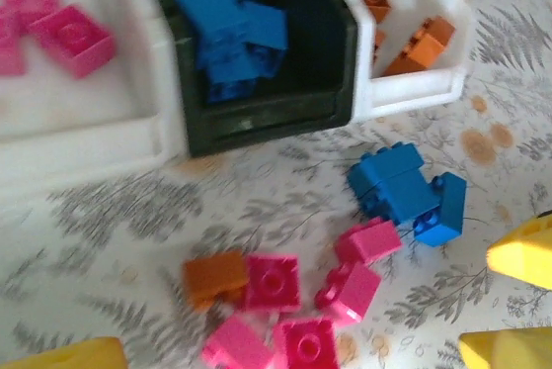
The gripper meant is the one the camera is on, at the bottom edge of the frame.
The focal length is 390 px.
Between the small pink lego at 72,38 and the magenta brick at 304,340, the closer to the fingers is the magenta brick.
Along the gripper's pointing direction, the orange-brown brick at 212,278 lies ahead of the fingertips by 95 mm.
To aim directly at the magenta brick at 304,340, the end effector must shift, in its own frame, down.
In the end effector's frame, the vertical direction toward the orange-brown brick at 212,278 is down.
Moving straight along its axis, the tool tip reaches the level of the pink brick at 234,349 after 72 mm.
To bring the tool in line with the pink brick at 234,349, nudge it left.
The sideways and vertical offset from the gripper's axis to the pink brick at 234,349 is 35 mm to the left and 72 mm down.
